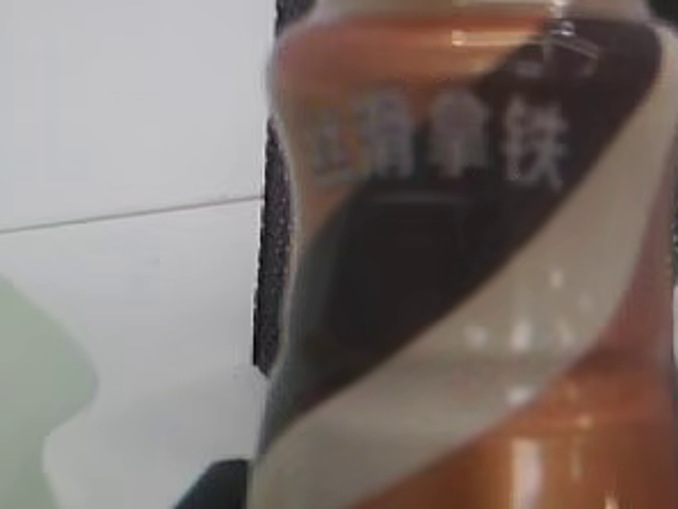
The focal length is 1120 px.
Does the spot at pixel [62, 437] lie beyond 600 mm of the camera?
no
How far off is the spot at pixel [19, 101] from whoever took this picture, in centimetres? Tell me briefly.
The range from the camera to the spot at pixel [19, 101] is 35.9 cm.
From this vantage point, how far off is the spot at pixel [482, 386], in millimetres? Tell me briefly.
Relative to the camera, the spot at pixel [482, 386] sits at a depth of 87 mm.
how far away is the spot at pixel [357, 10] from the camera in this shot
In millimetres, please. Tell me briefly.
The distance between the lens and the spot at pixel [357, 10] is 93 mm.
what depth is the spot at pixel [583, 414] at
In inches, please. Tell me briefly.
Relative to the camera, the spot at pixel [583, 414] sits at a depth of 3.4 in.
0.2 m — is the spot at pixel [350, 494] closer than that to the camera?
yes
